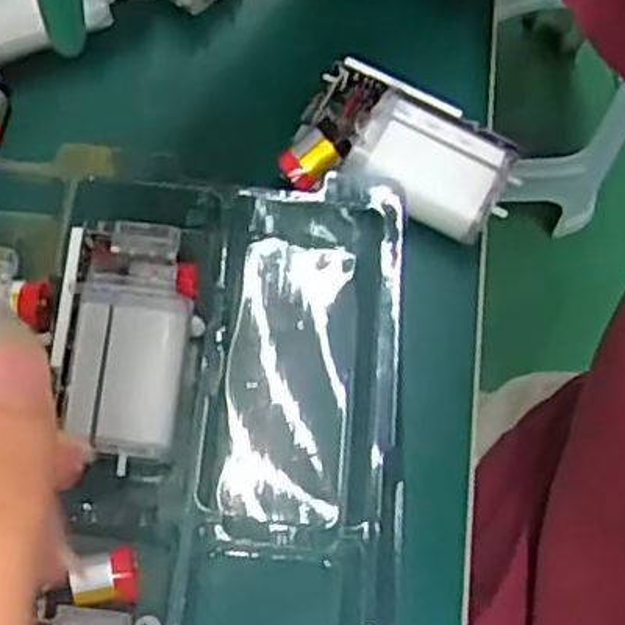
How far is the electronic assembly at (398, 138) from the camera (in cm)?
33.7
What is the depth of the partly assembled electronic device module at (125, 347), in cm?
30.6
